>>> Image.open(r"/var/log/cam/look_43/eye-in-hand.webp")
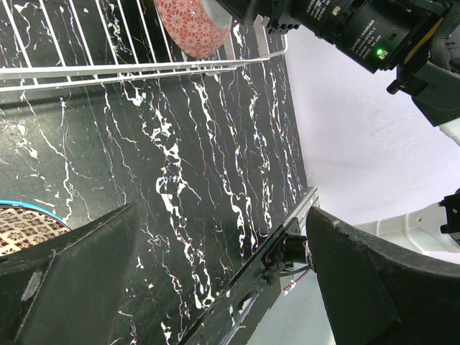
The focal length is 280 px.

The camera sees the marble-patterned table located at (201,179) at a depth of 432 mm.
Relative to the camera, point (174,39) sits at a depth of 327 mm.
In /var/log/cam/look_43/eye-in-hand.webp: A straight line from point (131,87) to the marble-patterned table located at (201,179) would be 167 mm long.
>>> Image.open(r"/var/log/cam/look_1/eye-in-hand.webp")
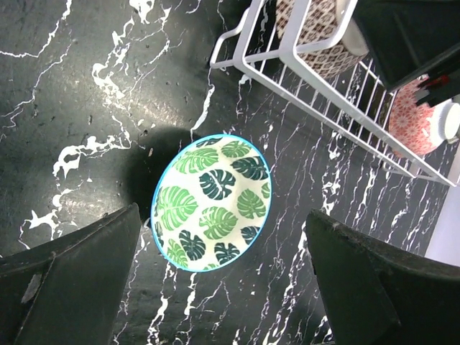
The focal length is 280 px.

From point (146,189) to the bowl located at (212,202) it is 69 mm.
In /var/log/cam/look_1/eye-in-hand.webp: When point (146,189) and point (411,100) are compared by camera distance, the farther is point (411,100).
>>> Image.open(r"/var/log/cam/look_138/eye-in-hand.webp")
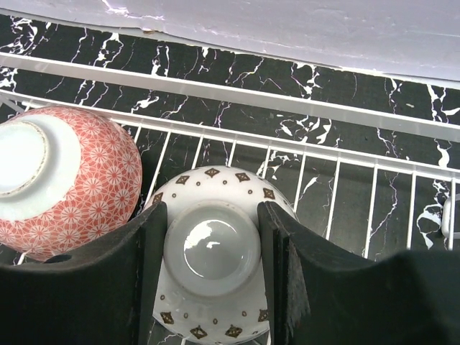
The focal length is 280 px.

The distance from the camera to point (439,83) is 270 mm.
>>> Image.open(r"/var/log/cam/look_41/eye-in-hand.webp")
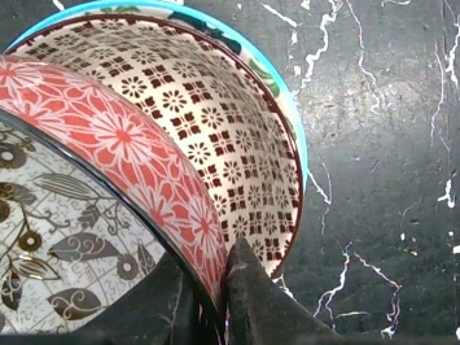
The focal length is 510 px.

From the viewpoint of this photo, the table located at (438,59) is 239 mm away.
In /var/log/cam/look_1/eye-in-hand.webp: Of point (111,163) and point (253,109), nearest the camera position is point (111,163).
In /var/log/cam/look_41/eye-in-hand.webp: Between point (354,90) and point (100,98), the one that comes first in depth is point (100,98).
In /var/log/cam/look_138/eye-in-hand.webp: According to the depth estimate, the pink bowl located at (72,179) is 168 mm from the camera.
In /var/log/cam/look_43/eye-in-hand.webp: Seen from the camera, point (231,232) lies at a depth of 489 mm.
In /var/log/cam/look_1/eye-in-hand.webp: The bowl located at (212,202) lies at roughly 294 mm from the camera.
